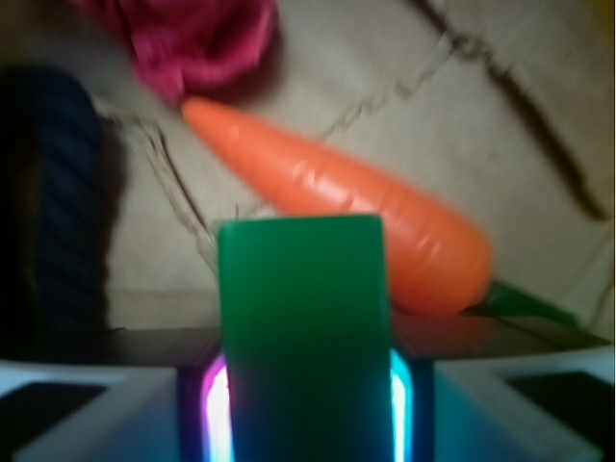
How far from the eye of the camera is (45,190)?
8.7 cm

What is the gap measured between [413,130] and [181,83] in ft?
0.24

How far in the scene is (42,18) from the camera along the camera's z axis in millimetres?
89

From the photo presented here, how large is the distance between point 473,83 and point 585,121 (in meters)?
0.04

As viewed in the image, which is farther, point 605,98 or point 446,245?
point 605,98

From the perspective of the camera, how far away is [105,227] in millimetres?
103

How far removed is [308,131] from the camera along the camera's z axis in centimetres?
10.4

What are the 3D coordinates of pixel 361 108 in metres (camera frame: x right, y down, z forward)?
(0.023, -0.042, 0.104)

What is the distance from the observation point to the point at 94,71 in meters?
0.10

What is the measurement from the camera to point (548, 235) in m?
0.10

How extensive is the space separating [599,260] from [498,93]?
0.07 m

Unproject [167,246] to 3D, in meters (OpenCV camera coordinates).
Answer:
(-0.040, 0.004, 0.102)

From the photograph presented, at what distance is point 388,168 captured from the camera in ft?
0.34

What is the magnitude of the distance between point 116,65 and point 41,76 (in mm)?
25

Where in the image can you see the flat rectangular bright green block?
[303, 337]

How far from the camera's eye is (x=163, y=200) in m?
0.10

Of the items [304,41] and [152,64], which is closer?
[152,64]

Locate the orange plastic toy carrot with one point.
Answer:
(346,202)
